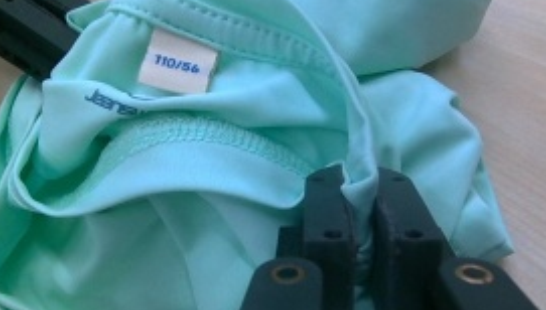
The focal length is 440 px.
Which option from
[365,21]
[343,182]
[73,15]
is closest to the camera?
[343,182]

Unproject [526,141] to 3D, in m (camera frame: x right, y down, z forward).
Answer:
(0.071, -0.004, 0.117)

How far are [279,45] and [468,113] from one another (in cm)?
6.3

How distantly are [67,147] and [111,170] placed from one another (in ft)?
0.040

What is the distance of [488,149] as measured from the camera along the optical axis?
116 mm

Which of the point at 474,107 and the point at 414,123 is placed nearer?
the point at 414,123

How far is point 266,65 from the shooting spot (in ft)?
0.344

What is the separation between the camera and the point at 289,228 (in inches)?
3.44

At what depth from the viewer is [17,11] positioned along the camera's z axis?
139 mm

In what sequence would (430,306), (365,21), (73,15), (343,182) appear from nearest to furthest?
1. (430,306)
2. (343,182)
3. (365,21)
4. (73,15)

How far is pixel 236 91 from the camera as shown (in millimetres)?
98

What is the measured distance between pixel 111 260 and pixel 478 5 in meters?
0.114

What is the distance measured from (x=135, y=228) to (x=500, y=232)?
3.13 inches

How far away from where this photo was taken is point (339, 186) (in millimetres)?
89

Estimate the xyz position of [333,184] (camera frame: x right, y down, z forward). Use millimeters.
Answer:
(13, 6, 90)

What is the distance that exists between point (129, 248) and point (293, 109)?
0.153ft

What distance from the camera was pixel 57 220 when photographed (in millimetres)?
104

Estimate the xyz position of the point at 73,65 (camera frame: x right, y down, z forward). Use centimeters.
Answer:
(-4.5, -2.0, 10.6)

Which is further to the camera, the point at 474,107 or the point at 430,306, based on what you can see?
the point at 474,107

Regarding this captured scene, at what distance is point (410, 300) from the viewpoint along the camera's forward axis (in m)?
0.071

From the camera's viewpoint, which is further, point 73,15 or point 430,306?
point 73,15

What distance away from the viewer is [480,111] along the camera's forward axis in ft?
0.416

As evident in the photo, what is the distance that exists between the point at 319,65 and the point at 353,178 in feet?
0.095
